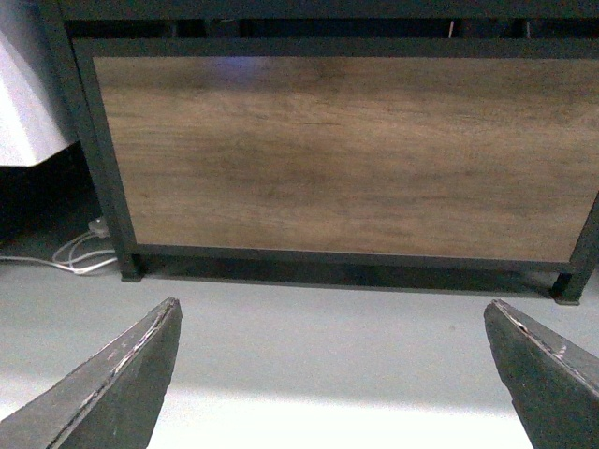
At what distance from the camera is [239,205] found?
2.441ft

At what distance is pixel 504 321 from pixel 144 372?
0.085 metres

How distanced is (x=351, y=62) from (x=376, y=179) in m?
0.209

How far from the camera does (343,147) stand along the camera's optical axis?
666 mm

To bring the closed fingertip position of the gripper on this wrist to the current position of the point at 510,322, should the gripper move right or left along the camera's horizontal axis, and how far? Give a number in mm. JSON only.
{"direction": "right", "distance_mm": 43}

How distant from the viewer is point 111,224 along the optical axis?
2.606ft

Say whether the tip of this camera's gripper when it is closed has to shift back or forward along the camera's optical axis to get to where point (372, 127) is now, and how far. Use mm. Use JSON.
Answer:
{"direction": "forward", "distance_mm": 544}

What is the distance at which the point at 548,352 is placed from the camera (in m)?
0.077

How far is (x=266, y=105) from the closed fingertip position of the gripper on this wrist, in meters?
0.590

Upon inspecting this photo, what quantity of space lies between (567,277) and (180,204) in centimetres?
83.4

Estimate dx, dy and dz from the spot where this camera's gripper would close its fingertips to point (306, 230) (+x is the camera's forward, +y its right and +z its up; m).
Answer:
(0.663, 0.007, 0.019)

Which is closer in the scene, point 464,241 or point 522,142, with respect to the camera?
point 522,142

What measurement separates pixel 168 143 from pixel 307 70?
0.935 feet

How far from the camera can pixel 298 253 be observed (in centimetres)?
79.1

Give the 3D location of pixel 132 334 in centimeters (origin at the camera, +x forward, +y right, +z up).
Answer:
(8.1, -3.6, -2.3)

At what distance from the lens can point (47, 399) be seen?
0.064 metres

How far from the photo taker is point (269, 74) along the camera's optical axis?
2.011ft

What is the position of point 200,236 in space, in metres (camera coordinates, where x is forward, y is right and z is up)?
(0.789, -0.209, -0.015)

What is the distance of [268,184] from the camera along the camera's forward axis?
71.4 cm

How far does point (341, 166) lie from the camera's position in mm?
686

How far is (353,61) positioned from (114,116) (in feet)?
1.413

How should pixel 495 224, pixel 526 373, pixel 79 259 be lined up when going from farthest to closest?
pixel 79 259
pixel 495 224
pixel 526 373

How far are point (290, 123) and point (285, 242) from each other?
0.251m

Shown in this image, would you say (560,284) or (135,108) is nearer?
(135,108)

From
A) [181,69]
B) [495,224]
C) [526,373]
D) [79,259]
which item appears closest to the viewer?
[526,373]

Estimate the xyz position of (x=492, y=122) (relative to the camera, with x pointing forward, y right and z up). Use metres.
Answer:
(0.627, 0.328, 0.182)

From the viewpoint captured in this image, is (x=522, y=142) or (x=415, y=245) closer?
(x=522, y=142)
